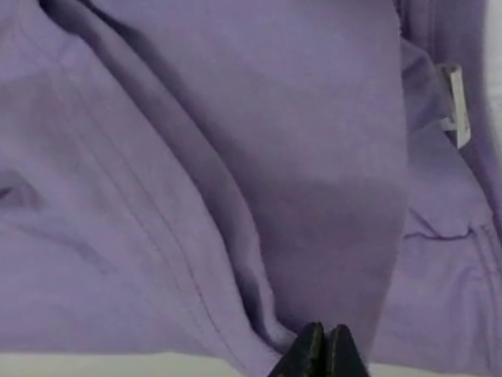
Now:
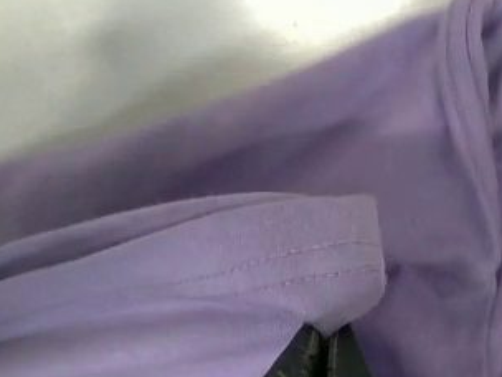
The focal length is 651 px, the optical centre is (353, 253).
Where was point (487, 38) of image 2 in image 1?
out of view
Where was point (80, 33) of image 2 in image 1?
out of view
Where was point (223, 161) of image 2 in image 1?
out of view
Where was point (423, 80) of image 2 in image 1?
out of view
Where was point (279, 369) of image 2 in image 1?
on the gripper
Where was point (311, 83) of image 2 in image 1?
out of view
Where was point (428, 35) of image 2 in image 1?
out of view
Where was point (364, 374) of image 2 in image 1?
on the gripper
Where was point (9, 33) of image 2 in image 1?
out of view
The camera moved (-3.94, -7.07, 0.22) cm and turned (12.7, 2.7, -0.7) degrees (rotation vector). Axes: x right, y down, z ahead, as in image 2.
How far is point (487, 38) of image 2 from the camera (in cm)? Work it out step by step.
Match in image 1: out of view, so can't triangulate
Depth ≈ 16.8 cm
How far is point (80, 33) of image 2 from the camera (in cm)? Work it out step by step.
Match in image 1: out of view, so can't triangulate
Depth ≈ 19.4 cm
